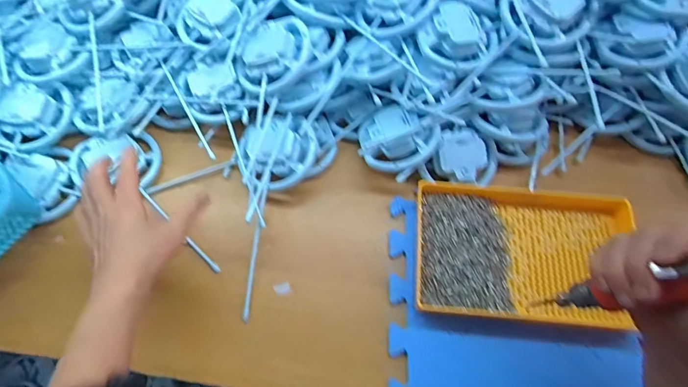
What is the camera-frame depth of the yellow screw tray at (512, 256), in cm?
45.1
